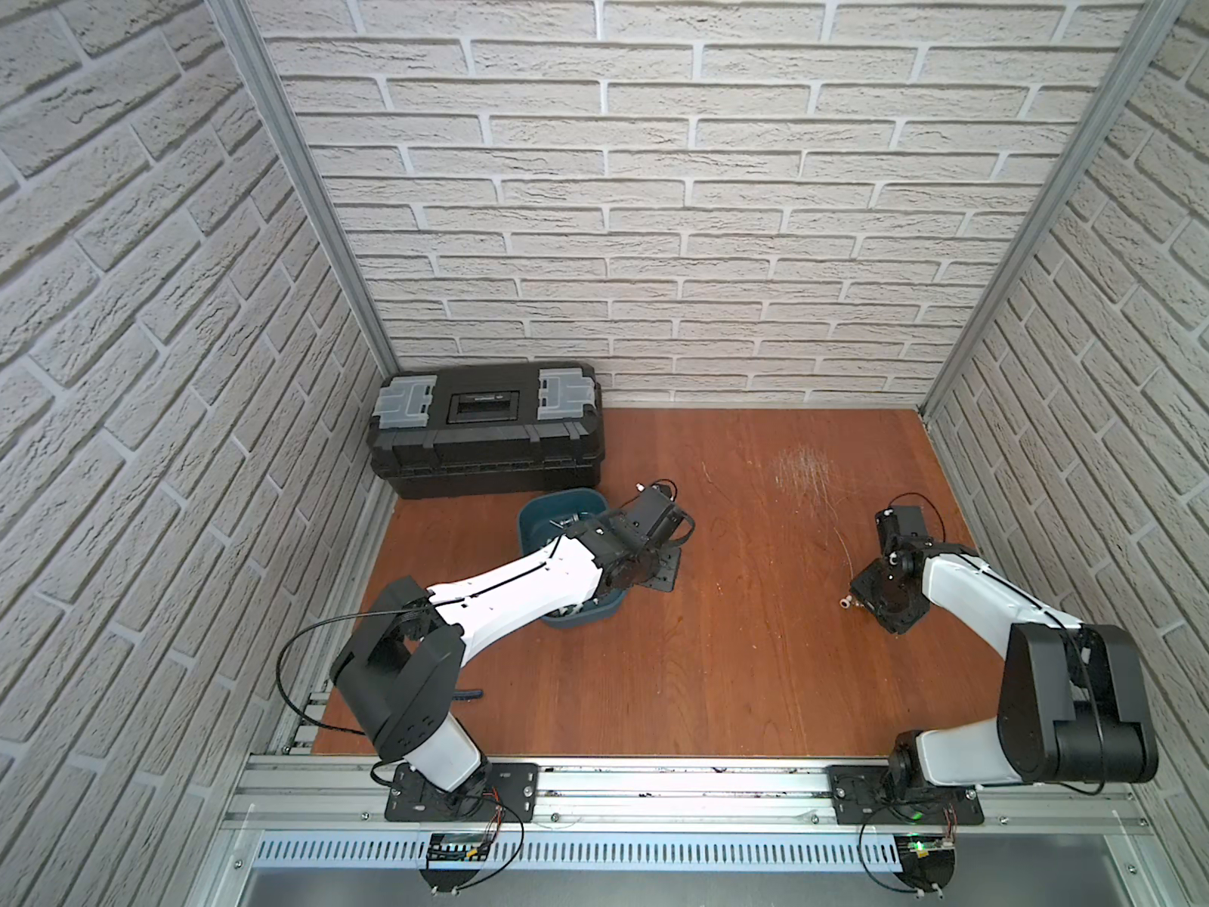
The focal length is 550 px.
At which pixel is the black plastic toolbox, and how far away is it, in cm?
(477, 428), 94.8 cm
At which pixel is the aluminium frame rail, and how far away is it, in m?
(580, 794), 0.769 m
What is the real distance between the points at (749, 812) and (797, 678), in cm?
20.1
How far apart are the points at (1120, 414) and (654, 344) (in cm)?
76.9
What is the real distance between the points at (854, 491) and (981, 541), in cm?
26.2
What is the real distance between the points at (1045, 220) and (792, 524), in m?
0.656
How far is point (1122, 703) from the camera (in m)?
0.444
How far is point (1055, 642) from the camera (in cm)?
45.6
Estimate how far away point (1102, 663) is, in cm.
47.6
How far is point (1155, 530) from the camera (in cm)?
71.4
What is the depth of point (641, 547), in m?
0.657
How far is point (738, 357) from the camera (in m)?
1.177
